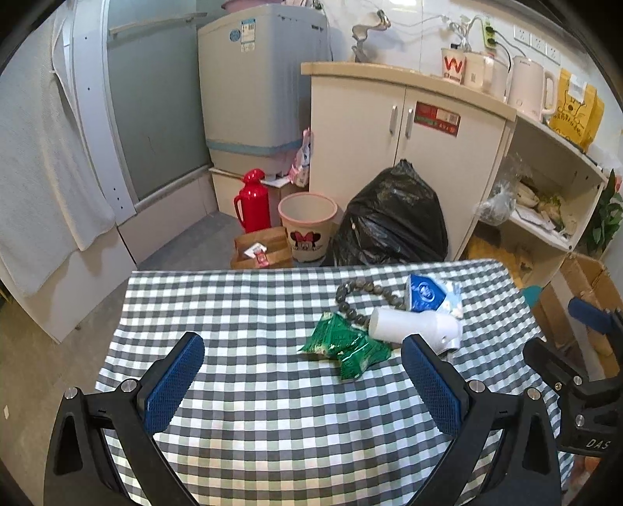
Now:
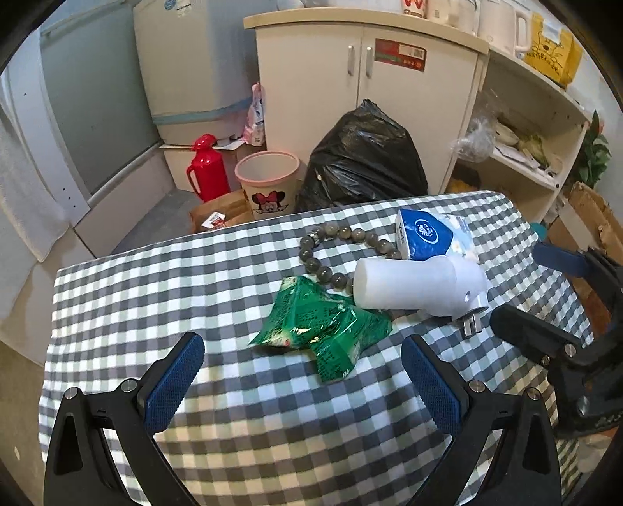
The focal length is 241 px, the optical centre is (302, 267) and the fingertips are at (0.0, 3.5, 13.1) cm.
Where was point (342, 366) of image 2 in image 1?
[355, 370]
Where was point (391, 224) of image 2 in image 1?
[402, 283]
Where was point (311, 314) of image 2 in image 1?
[341, 337]
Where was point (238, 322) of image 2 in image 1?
[289, 337]
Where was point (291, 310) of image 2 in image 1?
[328, 333]
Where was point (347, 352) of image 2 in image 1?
[360, 362]
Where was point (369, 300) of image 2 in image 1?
[378, 334]
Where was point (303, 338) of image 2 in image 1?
[334, 351]
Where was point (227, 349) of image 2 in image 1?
[280, 353]
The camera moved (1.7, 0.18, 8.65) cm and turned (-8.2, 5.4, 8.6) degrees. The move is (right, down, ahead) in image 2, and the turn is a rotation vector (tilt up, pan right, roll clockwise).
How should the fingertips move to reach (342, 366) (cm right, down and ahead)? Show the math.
Same point in image 1: (355, 370)
Lens distortion: too large to triangulate
Depth ≈ 12.1 cm
Right of the camera ≈ 2.2 cm
Down from the camera ≈ 5.4 cm
Offset = (right, down, depth) - fingertips = (2.2, 5.4, 12.1) - (0.0, 3.5, 13.1) = (2.2, 1.9, -1.0) cm
Between the fingers? maybe
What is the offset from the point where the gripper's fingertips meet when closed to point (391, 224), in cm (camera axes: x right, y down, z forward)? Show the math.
Same point in image 1: (402, 283)
Lens distortion: too large to triangulate
Depth ≈ 21.1 cm
Right of the camera ≈ 8.3 cm
Down from the camera ≈ -4.0 cm
Offset = (right, down, depth) - fingertips = (8.3, -4.0, 21.1) - (0.0, 3.5, 13.1) = (8.3, -7.5, 8.0) cm
Between the fingers? no
